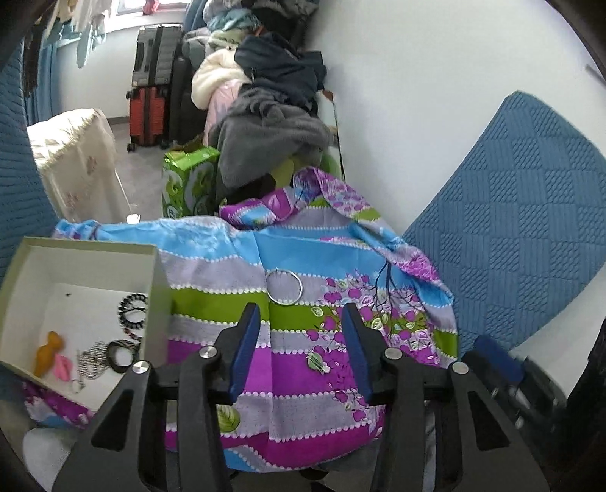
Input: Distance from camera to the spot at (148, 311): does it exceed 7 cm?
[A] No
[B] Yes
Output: B
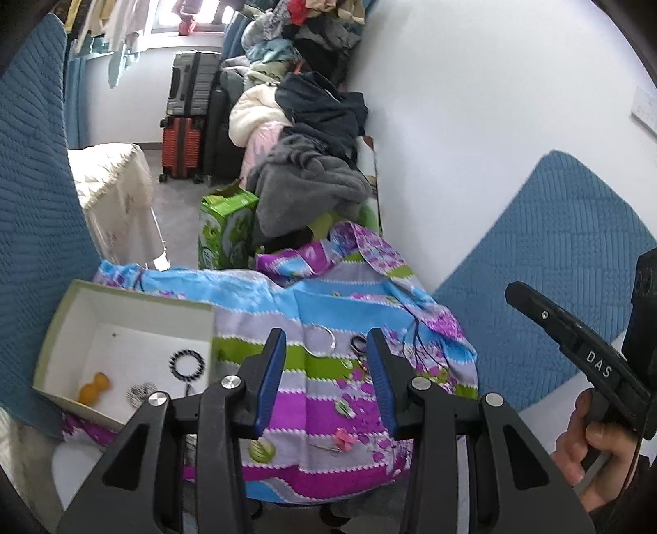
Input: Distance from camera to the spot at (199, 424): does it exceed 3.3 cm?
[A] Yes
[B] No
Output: A
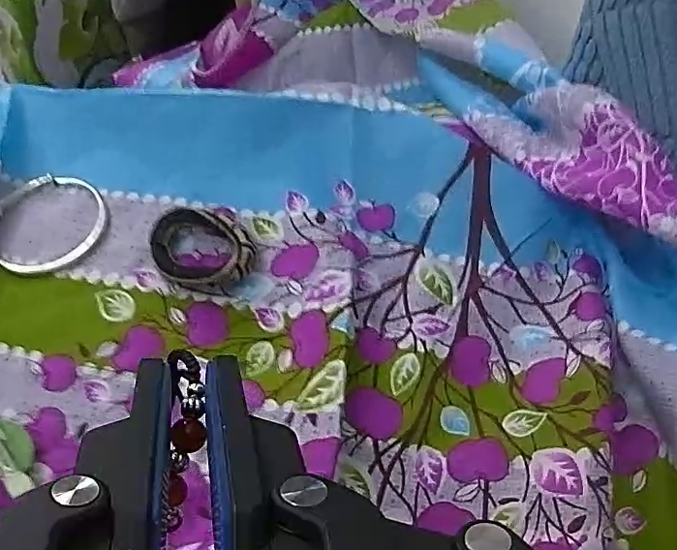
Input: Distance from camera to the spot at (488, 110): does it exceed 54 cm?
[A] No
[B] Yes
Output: A
